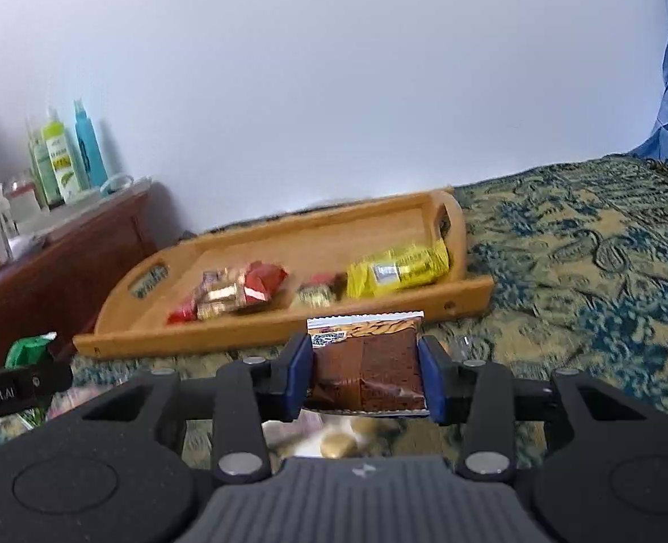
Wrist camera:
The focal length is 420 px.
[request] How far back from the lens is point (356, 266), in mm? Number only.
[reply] 345
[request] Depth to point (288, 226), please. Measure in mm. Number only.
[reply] 542
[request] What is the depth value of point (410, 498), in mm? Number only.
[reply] 52
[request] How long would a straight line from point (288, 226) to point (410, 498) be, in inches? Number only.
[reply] 20
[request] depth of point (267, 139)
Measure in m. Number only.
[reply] 0.72
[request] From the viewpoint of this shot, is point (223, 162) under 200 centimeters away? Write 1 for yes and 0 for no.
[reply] 1
